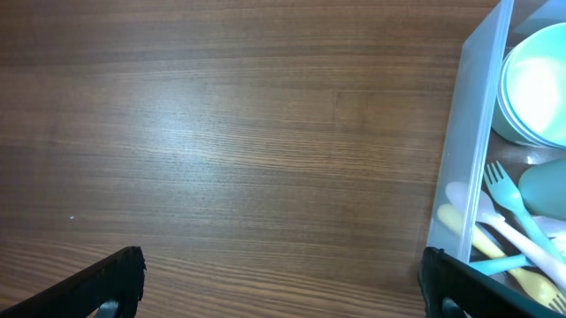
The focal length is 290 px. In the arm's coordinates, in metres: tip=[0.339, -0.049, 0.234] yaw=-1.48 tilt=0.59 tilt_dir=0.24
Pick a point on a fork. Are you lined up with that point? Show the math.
Fork: at (504, 190)
Where the gripper would land: (303, 214)
Error right in the image ~ 0.222 m
Error up in the image ~ 0.030 m
Image right, in the arm's axes = (cos(yaw), sin(yaw)) = (cos(-1.48), sin(-1.48)) = (0.091, -0.996)
Image up, in the arm's axes = (-sin(yaw), cos(yaw)) = (0.996, 0.091)
Move = error right * image right + error up * image up = 0.222 * (0.091, -0.996) + 0.030 * (0.996, 0.091) = (0.050, -0.218) m
Target = tip + move = (0.339, -0.049) + (0.050, -0.218) = (0.389, -0.267) m
Length of the move = sqrt(0.050**2 + (-0.218)**2) = 0.224 m
Lined up (within 0.02 m)? 0.224 >= 0.02, so no
